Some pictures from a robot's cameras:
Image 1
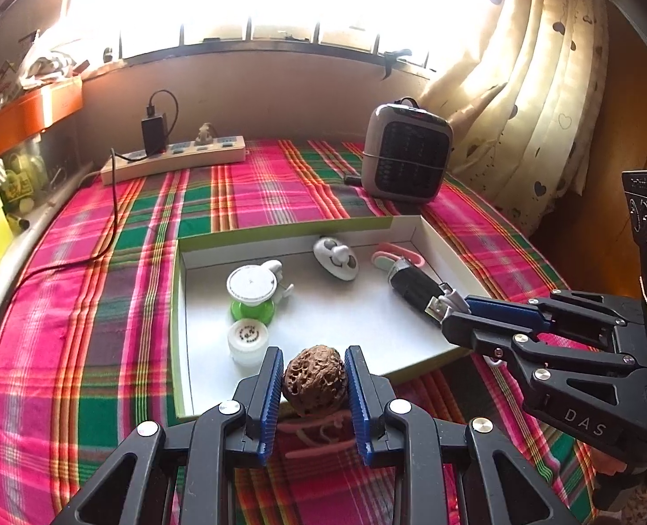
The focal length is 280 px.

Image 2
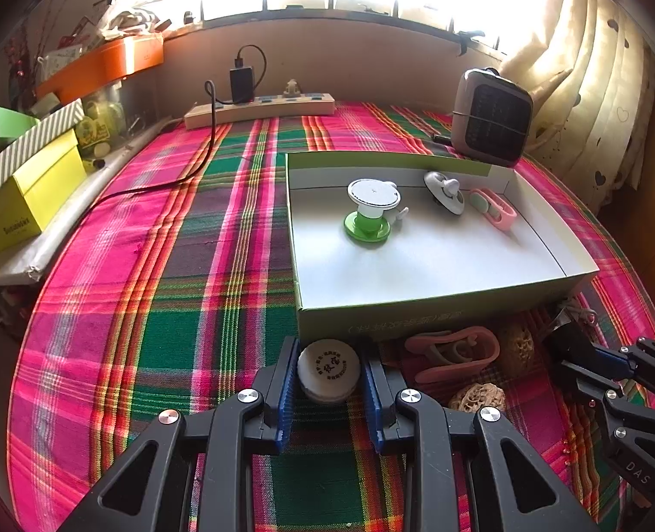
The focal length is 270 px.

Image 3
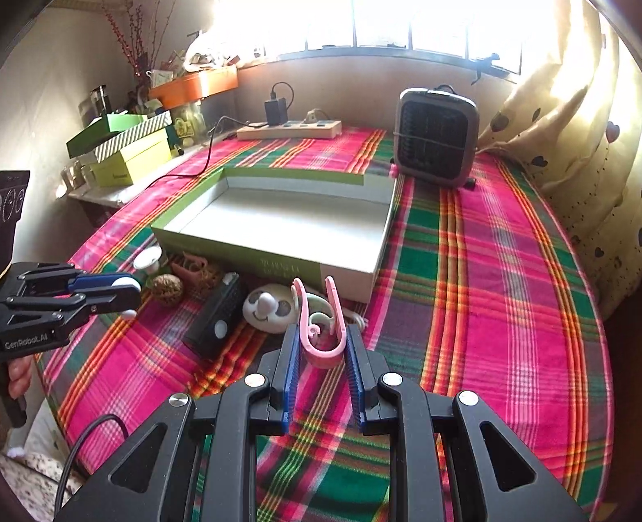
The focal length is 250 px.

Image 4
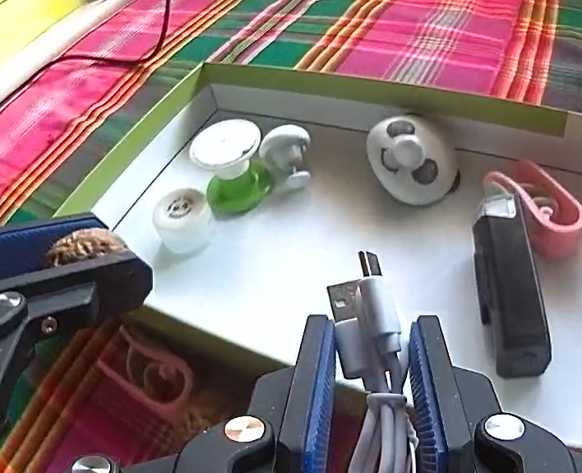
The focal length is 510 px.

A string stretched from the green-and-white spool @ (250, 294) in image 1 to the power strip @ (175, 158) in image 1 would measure 32.9 centimetres.
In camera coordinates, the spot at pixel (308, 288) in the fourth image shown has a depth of 20.8 centimetres.
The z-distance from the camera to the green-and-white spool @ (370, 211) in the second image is 16.3 centimetres.
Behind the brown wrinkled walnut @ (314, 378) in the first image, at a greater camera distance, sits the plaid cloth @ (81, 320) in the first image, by 6.6 centimetres.
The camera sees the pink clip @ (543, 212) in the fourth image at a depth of 18.6 centimetres.
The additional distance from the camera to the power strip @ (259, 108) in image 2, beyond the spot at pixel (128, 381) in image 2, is 26.2 centimetres.
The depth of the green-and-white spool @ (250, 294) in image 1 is 17.3 centimetres.
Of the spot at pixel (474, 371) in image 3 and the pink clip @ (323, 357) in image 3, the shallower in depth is the pink clip @ (323, 357) in image 3.
